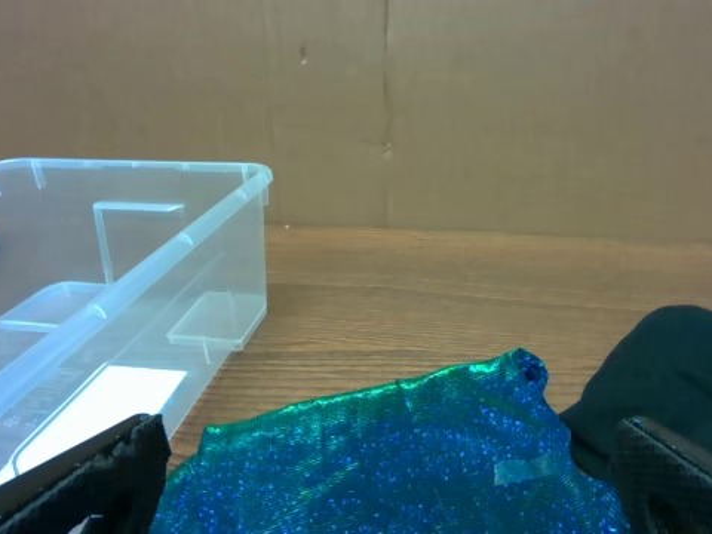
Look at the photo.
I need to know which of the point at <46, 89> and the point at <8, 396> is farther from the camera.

Of the point at <46, 89> and the point at <8, 396>, the camera is farther from the point at <46, 89>.

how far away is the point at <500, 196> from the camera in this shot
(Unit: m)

The distance between the lens and the point at <500, 196> is 0.595 meters.

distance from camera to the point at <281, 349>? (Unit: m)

From where the picture was taken, the point at <281, 349> is about 0.419 meters away.

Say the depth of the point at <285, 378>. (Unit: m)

Measured from the camera, the point at <285, 378> is 0.383 meters away.

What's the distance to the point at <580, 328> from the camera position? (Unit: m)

The distance between the lens and the point at <580, 328> is 0.418 meters.

